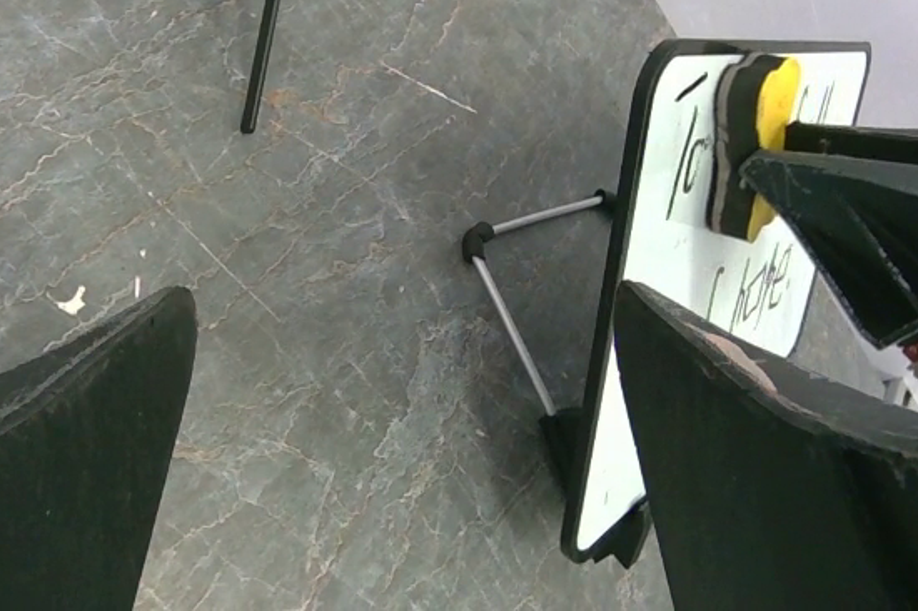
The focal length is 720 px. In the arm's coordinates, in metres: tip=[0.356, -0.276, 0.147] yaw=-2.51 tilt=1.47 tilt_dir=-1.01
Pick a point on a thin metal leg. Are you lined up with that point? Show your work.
Thin metal leg: pixel (511, 328)
Where the gripper would land if it went straight down: (170, 445)
Error right in the picture ~ 0.164 m
Error up in the picture ~ 0.083 m
Picture right, in the arm's axes = (cos(yaw), sin(yaw)) = (cos(-2.51), sin(-2.51)) = (-0.807, -0.590)
Picture up, in the arm's axes = (-sin(yaw), cos(yaw)) = (0.590, -0.807)
Move = error right * picture right + error up * picture up = 0.164 * (-0.807, -0.590) + 0.083 * (0.590, -0.807) = (-0.083, -0.164) m
Goal = tip + move = (0.356, -0.276) + (-0.083, -0.164) = (0.273, -0.440) m
Distance to move = sqrt((-0.083)**2 + (-0.164)**2) = 0.184 m
Lined up (within 0.02 m)? 0.184 >= 0.02, so no
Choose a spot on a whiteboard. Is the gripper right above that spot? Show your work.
Whiteboard: pixel (736, 281)
Where the gripper would land if it went straight down: (170, 445)
Error right in the picture ~ 0.222 m
Error up in the picture ~ 0.088 m
Picture right, in the arm's axes = (cos(yaw), sin(yaw)) = (cos(-2.51), sin(-2.51)) = (-0.807, -0.590)
Picture up, in the arm's axes = (-sin(yaw), cos(yaw)) = (0.590, -0.807)
Move = error right * picture right + error up * picture up = 0.222 * (-0.807, -0.590) + 0.088 * (0.590, -0.807) = (-0.127, -0.202) m
Goal = tip + move = (0.356, -0.276) + (-0.127, -0.202) = (0.229, -0.478) m
Distance to move = sqrt((-0.127)**2 + (-0.202)**2) = 0.239 m
Lined up (within 0.02 m)? 0.239 >= 0.02, so no
